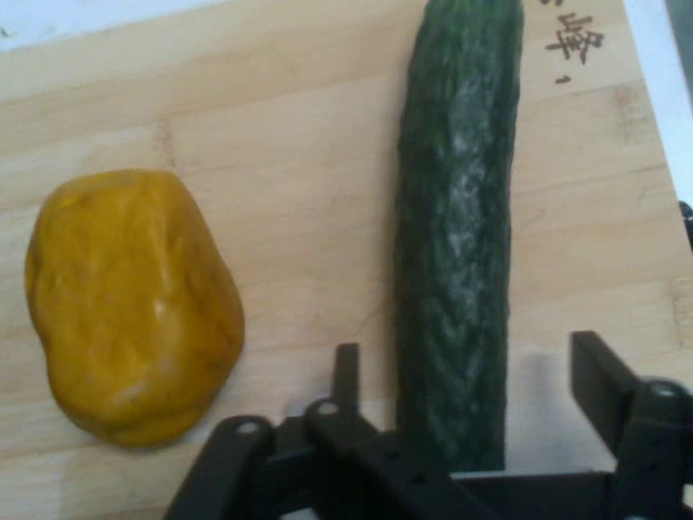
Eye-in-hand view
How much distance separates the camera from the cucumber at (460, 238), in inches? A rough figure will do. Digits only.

8

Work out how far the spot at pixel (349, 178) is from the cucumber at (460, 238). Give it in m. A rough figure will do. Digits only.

0.06

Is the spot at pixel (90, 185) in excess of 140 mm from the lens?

yep

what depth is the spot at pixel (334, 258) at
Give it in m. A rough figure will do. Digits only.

0.25

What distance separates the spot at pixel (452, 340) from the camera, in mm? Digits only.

198

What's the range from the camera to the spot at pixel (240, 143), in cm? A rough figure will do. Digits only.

26

